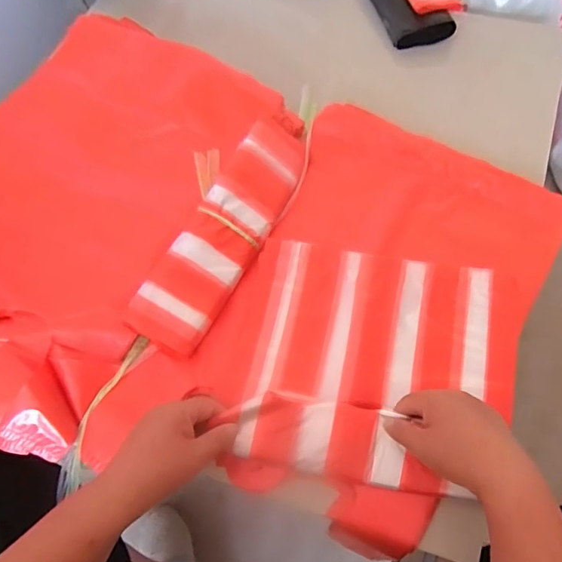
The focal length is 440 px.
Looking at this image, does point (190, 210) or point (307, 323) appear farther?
point (190, 210)

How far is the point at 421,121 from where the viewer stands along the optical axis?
0.675 m

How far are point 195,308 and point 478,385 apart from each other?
32.3 centimetres

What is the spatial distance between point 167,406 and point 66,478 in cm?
17.1

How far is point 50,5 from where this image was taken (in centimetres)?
85.6

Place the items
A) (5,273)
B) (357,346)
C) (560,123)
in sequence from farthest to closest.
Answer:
(560,123)
(5,273)
(357,346)

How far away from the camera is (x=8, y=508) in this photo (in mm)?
512

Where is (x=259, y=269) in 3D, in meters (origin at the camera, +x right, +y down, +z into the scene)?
(-0.022, -0.009, 0.537)

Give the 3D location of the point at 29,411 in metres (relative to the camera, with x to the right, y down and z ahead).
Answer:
(-0.253, 0.137, 0.472)

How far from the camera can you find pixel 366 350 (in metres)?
0.470

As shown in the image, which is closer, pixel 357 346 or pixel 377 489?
pixel 377 489

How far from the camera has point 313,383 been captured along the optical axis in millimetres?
470

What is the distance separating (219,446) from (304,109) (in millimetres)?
487

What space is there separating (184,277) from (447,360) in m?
0.308

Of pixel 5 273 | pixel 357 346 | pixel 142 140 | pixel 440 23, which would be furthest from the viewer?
pixel 440 23

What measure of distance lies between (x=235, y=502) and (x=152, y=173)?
23.72 inches

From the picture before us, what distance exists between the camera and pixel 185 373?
0.499 metres

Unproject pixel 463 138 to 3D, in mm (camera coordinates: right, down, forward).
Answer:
(275, -208, 658)

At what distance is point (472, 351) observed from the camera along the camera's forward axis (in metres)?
0.460

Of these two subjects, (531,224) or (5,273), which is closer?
(531,224)

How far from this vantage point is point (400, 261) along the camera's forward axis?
509 millimetres

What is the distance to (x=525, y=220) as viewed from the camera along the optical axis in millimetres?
499

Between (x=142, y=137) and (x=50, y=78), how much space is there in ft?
0.528
